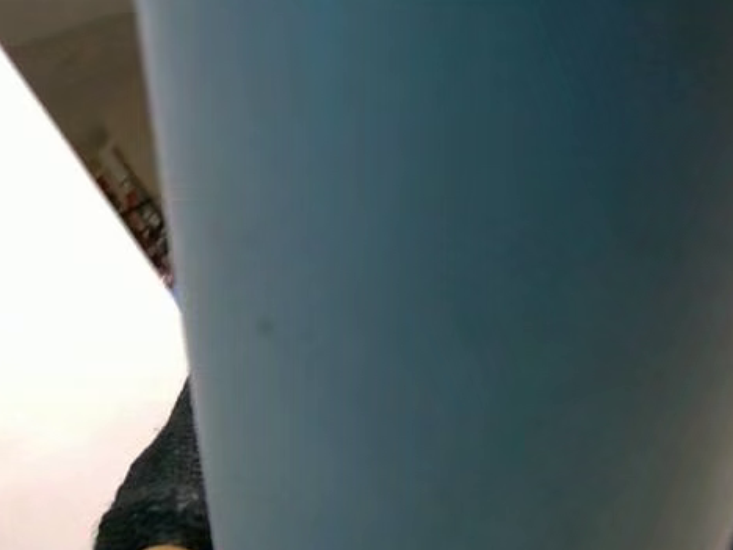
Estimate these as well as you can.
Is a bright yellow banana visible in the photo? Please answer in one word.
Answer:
No
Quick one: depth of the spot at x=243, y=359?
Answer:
5.7 cm
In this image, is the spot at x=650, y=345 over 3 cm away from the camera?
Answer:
yes
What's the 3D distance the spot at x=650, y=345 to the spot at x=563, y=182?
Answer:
1.6 cm
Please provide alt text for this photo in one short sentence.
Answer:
A blurry, close-up blue-grey surface fills most of the view, with a bright white area to its left.
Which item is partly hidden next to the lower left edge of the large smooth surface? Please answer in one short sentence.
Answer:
A piece of dark, textured material is next to the lower left edge of the large smooth surface.
